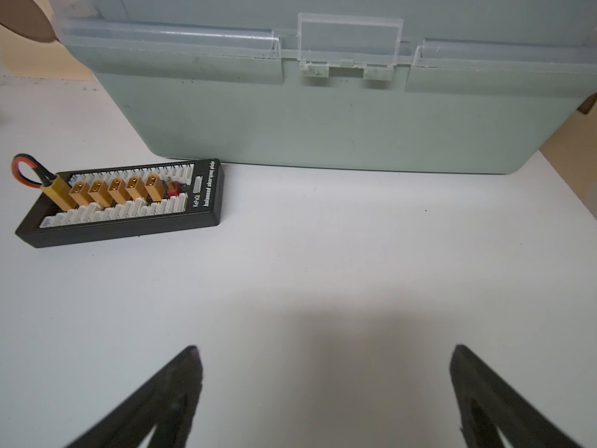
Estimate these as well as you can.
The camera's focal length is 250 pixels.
Q1. Tell me the distance between the camera and the lidded box seen at (347, 116).
A: 27.8 inches B: 14.8 inches C: 7.9 inches
A1. C

Q2. Of the charging board seen at (127, 205) and the surface at (443, 401), which is a longer way from the camera?
A: the charging board seen at (127, 205) B: the surface at (443, 401)
A2. A

Q3. Please tell me the depth of the surface at (581, 350) as seen from the camera.
A: 6.1 inches B: 10.3 inches C: 3.6 inches
A3. A

Q4. Which is further into the scene, the surface at (230, 59) or the surface at (23, 105)?
A: the surface at (230, 59) B: the surface at (23, 105)
A4. B

Q5. Measured from the camera, is the surface at (34, 85) farther than the surface at (522, 222)?
A: Yes B: No
A5. A

Q6. Depth estimate for the surface at (50, 215), please.
A: 8.6 inches B: 5.9 inches
A6. A

Q7. How far is the lidded box seen at (347, 116) located from the surface at (522, 222)?
A: 25.1 inches B: 7.5 inches C: 16.8 inches D: 11.2 inches
A7. B

